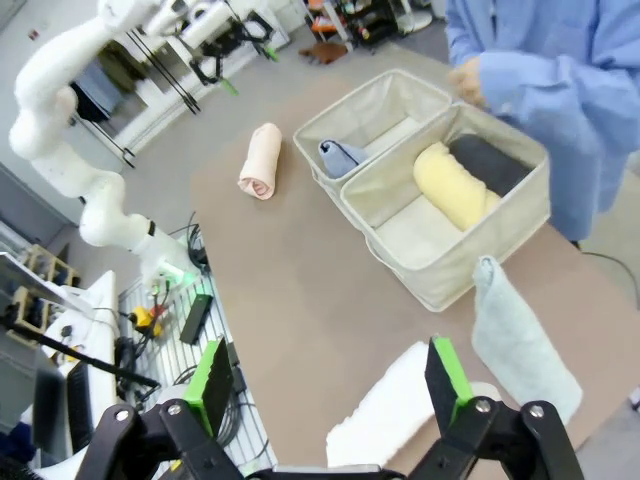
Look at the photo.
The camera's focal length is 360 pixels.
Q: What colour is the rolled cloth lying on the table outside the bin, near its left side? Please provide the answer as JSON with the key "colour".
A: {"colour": "pink"}
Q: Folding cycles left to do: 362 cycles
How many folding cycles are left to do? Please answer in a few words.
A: 362 cycles
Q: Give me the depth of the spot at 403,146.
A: 59 cm
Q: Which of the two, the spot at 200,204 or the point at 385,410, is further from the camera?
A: The spot at 200,204
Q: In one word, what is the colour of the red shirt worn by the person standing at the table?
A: Blue
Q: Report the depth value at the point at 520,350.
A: 36 cm
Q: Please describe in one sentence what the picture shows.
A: A robot gripper is positioned above a brown table holding rolled and loose cloths and a divided fabric bin, with a person standing beside the table and a white robot arm in the background.
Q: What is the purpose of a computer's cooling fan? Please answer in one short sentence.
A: It moves air to carry heat away from the components.
